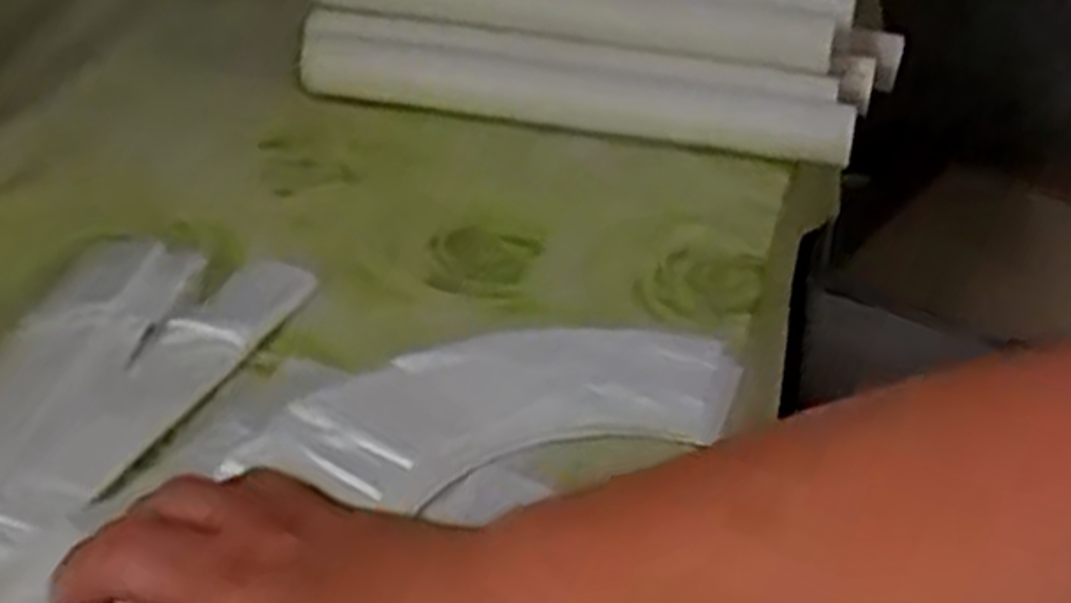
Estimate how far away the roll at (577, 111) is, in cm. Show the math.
Edge pixels: (299, 59), (852, 140)
Real size ≈ 36.2 cm
Apparent size = sqrt((852 - 299)^2 + (140 - 59)^2) = 559 px
Focal length ≈ 1290 px
Distance from the camera = focal length * real size / apparent size = 1290 * 36.2 / 559 = 83.5 cm
